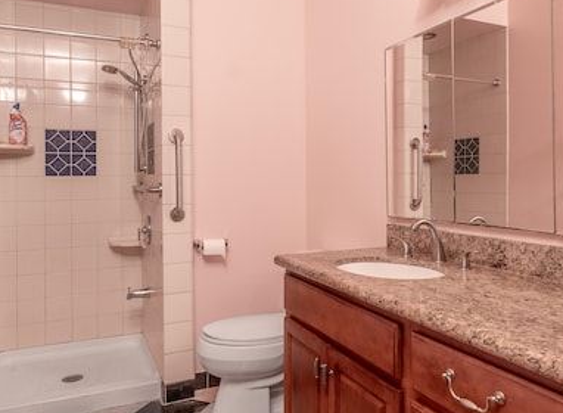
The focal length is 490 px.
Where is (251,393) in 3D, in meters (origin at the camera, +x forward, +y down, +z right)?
(2.23, 0.82, -0.12)

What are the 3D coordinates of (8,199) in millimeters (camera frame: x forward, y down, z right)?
(3215, -50, -1626)

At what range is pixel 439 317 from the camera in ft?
3.16

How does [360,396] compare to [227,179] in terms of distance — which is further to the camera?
[227,179]

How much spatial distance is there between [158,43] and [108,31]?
39.2 inches

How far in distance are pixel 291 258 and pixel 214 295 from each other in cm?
108

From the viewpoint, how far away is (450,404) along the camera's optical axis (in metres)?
0.99

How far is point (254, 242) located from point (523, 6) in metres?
1.87

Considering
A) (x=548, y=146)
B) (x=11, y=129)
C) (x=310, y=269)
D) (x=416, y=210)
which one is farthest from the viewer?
(x=11, y=129)

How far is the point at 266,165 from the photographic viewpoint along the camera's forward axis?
2.80 m

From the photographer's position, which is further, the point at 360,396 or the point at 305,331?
the point at 305,331

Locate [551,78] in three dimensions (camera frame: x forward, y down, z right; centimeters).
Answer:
(128, -37, 78)

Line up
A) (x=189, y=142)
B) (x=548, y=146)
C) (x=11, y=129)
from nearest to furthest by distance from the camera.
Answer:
(x=548, y=146) < (x=189, y=142) < (x=11, y=129)

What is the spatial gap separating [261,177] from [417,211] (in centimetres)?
115

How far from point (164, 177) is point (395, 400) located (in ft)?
5.62

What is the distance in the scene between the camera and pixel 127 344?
3322mm

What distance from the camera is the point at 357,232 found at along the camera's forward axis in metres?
2.34

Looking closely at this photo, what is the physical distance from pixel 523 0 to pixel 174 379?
2283 mm

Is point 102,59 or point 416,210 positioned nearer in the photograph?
point 416,210

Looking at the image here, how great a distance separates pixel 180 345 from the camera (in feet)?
8.45

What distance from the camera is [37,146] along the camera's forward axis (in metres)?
3.24

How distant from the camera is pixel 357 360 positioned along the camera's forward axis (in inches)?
53.3

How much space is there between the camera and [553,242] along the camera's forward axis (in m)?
1.28
